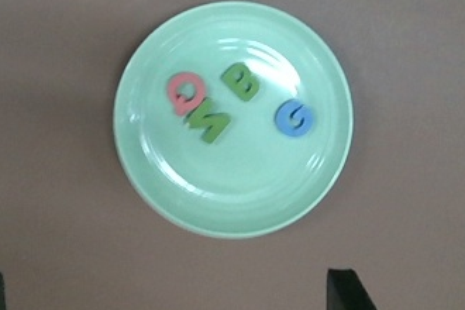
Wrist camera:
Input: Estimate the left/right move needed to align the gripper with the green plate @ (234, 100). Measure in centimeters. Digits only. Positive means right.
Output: 4.2
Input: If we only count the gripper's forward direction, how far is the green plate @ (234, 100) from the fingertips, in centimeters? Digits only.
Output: 30.9
